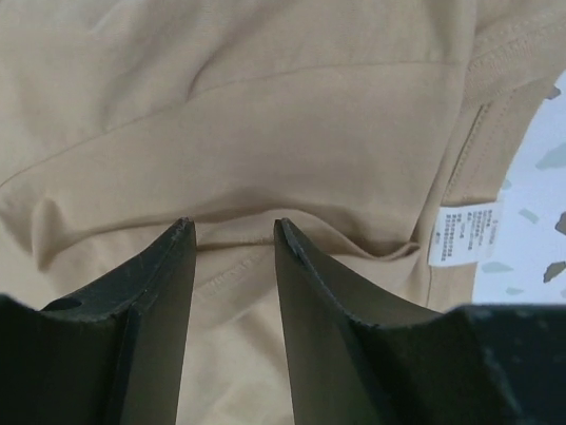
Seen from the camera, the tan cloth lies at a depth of 16.9 centimetres.
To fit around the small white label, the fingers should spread 3.0 centimetres.
